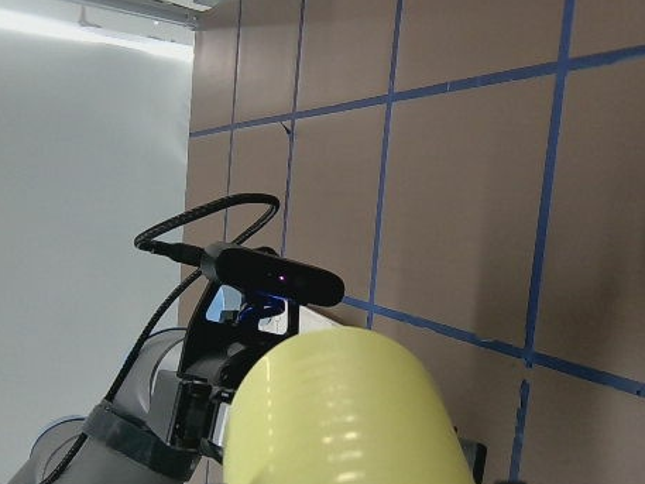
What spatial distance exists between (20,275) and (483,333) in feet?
3.506

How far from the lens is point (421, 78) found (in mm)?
705

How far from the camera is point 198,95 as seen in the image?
1328 millimetres

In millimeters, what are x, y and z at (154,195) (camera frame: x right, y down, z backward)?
(-370, -102, -1450)

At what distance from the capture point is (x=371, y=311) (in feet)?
2.496

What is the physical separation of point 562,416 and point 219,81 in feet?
2.996

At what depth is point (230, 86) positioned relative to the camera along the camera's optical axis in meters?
1.176

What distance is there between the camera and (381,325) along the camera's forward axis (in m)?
0.742

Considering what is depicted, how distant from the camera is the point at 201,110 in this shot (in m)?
1.315

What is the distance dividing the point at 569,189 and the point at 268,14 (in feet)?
2.196

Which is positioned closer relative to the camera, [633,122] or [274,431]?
[274,431]

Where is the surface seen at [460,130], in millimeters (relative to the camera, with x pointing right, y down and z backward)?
(133, -107, -644)

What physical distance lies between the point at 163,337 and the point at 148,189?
1.022 meters

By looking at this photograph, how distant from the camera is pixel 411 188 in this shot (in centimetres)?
70.9

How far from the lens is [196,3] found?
133.3 cm

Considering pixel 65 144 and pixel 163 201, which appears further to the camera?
pixel 163 201

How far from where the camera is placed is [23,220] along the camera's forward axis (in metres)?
1.330

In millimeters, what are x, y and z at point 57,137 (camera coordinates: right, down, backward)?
(-540, -212, -1341)

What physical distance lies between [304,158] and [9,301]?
2.570 ft

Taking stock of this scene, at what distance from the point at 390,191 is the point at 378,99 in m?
0.111

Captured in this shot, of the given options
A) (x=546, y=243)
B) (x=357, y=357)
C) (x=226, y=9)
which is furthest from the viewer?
(x=226, y=9)

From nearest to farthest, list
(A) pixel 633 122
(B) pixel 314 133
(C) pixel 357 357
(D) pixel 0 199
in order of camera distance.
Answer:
1. (C) pixel 357 357
2. (A) pixel 633 122
3. (B) pixel 314 133
4. (D) pixel 0 199

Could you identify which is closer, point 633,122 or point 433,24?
point 633,122
